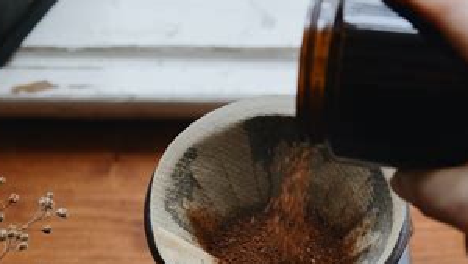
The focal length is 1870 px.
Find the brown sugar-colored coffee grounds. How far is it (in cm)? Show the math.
Position in the image: (280, 242)
Endpoints: (197, 238), (354, 244)
Apparent size = √((354 - 197)² + (244 - 238)²) = 157 px
True size ≈ 7.4 cm
Depth = focal length · true size / apparent size = 1870 · 7.4 / 157 = 88.1 cm
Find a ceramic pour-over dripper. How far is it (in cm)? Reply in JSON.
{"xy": [242, 186], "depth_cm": 88.3}
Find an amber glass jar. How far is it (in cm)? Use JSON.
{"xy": [386, 85], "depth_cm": 73.1}
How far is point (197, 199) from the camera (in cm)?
86.2
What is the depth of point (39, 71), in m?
1.016
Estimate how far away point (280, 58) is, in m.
1.025
